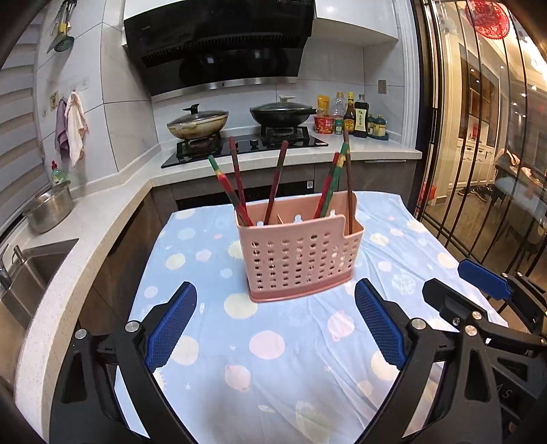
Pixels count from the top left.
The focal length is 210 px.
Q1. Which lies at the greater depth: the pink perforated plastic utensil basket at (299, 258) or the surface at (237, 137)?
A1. The surface at (237, 137).

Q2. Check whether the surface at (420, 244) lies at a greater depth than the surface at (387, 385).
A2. Yes.

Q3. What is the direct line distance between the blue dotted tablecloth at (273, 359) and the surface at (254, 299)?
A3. Around 10.6 cm.

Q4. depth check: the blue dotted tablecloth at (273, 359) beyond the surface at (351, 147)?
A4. No.

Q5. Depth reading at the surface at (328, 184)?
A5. Around 29.8 cm.

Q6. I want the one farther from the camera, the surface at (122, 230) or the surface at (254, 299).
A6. The surface at (122, 230).

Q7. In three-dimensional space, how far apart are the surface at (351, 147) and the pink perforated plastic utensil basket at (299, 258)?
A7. Around 80.3 cm.

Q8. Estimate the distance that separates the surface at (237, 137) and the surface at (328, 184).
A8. Around 101.1 cm.

